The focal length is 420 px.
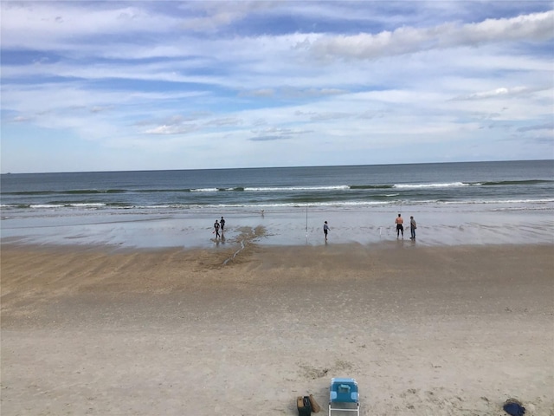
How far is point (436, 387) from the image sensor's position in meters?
7.34

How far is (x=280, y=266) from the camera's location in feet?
52.5

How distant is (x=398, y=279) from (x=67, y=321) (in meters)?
9.91

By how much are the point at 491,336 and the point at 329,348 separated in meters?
3.62

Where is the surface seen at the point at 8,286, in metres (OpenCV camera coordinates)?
(-9.12, 2.66, 14.25)

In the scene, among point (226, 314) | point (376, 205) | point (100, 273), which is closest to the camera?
point (226, 314)

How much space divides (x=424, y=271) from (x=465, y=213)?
18.1 m

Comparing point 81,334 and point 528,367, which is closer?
point 528,367

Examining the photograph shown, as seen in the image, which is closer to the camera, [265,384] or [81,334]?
[265,384]

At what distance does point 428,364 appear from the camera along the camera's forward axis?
809 centimetres

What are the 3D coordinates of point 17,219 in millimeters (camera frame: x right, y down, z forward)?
(-20918, 943, 33875)

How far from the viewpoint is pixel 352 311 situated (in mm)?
10938

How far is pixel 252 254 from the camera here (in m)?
18.3

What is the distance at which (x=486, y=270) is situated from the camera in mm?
14633

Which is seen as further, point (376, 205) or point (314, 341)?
point (376, 205)

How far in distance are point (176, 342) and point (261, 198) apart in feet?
128

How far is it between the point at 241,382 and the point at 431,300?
20.9 feet

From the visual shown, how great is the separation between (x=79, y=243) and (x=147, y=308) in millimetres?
12110

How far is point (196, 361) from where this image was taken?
27.8ft

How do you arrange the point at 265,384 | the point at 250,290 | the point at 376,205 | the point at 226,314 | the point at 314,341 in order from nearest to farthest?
1. the point at 265,384
2. the point at 314,341
3. the point at 226,314
4. the point at 250,290
5. the point at 376,205

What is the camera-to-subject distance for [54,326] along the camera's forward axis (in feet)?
34.8

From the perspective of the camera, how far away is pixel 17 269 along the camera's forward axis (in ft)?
54.2

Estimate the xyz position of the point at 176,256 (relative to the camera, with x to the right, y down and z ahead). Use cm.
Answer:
(-441, 210, 1838)
